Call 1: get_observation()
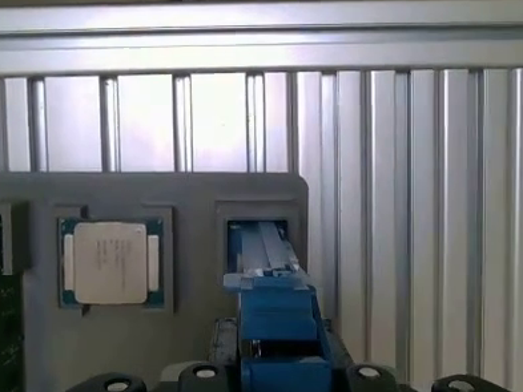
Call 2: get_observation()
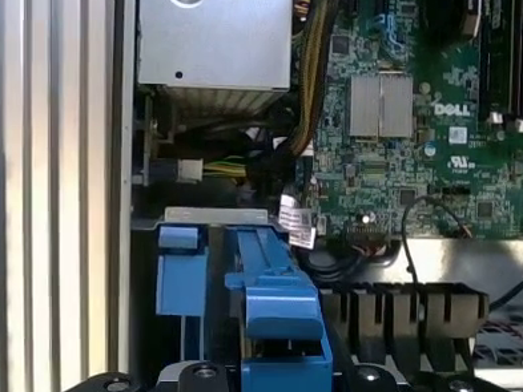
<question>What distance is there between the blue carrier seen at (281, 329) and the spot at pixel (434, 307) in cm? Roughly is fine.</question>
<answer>21</answer>
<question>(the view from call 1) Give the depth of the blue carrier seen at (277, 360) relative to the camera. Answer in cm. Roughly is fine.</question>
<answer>12</answer>
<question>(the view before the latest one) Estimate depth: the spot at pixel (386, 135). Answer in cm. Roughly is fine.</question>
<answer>29</answer>
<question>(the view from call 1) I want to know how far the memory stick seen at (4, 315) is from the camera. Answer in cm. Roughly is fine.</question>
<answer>26</answer>
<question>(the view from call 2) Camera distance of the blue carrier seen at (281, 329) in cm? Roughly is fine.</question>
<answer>12</answer>
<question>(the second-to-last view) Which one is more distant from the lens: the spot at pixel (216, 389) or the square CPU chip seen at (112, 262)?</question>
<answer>square CPU chip seen at (112, 262)</answer>
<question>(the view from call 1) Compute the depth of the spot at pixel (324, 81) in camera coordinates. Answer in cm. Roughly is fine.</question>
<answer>28</answer>
